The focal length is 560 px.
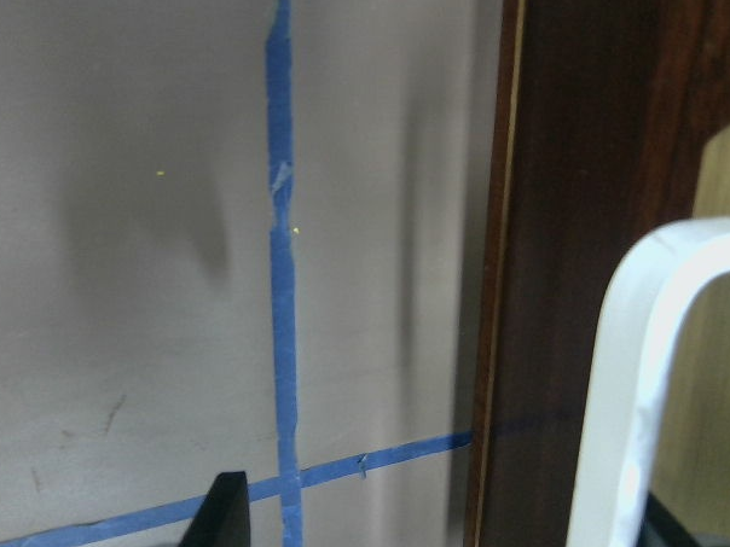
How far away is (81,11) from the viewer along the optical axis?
185 millimetres

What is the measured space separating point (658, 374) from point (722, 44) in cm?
9.7

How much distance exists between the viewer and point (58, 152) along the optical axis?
19.3 cm

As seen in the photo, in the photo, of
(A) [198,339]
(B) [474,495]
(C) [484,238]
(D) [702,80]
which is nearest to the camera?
(D) [702,80]

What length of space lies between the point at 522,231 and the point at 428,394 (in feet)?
0.317

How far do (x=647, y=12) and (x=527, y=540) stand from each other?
228mm

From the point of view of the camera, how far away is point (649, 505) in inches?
4.82

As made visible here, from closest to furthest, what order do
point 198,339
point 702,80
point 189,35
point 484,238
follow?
point 702,80 → point 189,35 → point 198,339 → point 484,238

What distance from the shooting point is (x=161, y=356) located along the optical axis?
0.740 ft

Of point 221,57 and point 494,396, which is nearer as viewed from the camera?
point 221,57

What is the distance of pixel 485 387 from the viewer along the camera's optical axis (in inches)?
11.10

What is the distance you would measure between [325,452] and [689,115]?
0.204 m

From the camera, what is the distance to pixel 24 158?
190 millimetres

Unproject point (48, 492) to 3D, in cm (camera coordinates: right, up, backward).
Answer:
(-12.5, -8.7, -22.2)

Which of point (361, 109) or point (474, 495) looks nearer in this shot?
point (361, 109)

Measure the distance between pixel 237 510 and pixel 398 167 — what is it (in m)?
0.158

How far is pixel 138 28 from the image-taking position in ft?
0.633

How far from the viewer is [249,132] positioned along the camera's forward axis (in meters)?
0.216

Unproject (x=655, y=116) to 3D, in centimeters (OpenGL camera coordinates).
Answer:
(9.3, 5.0, -17.8)

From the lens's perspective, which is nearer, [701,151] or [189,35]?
[701,151]

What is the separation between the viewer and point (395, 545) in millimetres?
302

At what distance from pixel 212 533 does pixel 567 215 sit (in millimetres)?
169

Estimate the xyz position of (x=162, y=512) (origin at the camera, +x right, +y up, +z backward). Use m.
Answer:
(-0.088, -0.104, -0.243)
